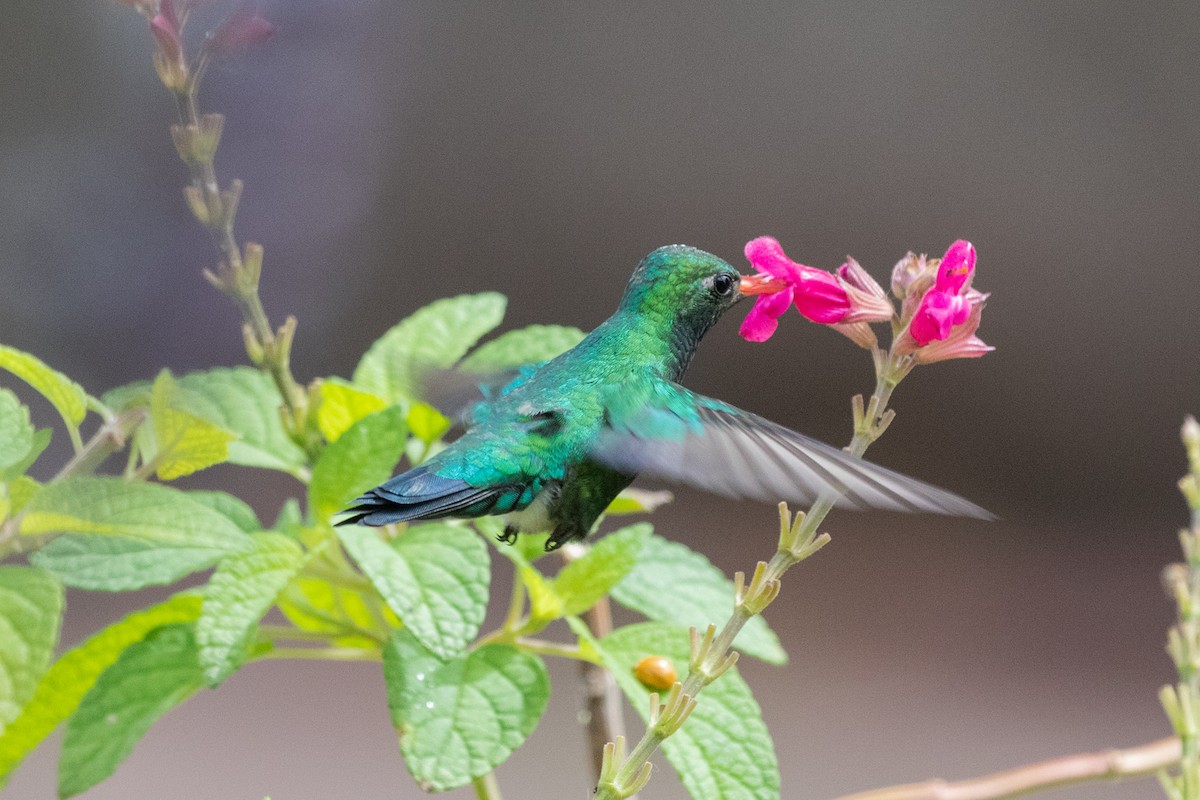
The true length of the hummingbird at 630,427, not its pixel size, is 8 cm.
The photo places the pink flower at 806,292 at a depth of 21 cm.
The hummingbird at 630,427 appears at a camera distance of 21 cm.
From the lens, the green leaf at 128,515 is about 22 cm away.
